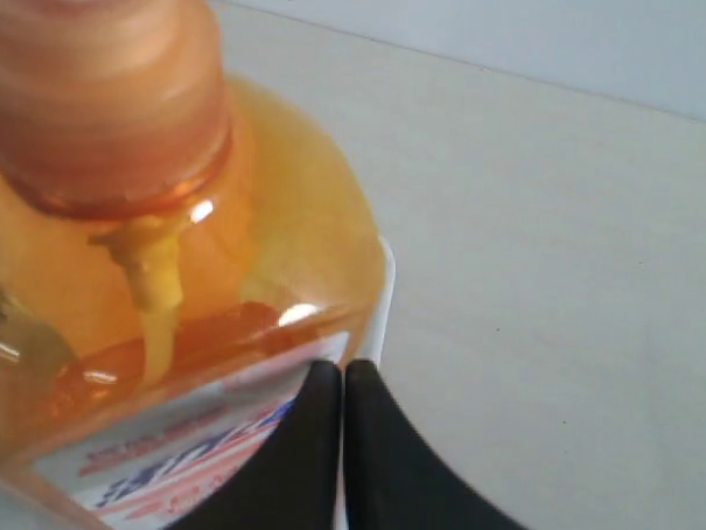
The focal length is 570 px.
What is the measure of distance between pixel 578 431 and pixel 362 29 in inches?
13.56

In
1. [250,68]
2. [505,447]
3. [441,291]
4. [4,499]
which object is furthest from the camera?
[250,68]

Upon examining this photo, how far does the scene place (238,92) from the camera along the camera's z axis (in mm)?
426

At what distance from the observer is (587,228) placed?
0.40m

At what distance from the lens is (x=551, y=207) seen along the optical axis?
40.2 cm

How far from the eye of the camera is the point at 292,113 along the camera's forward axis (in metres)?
0.42

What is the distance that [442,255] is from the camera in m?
0.37

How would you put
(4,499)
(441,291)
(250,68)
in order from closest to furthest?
(4,499), (441,291), (250,68)

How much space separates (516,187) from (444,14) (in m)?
0.15

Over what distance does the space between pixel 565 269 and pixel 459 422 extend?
0.13 m

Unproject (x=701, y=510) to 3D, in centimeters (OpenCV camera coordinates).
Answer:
(17.7, 12.5, 29.9)

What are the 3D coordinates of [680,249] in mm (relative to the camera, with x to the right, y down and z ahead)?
(223, -11, 395)

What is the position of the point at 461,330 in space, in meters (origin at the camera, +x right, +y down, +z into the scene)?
(0.064, 0.039, 0.339)

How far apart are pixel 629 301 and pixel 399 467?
1.092 feet

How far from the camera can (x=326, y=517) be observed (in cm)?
6.6

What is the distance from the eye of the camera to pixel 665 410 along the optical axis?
327 mm

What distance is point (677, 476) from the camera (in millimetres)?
307

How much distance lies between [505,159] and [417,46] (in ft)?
0.43

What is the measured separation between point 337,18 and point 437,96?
0.350ft

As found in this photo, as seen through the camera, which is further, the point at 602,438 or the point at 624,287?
the point at 624,287

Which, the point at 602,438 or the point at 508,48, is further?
the point at 508,48

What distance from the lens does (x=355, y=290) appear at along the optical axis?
338mm

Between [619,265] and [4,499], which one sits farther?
[619,265]
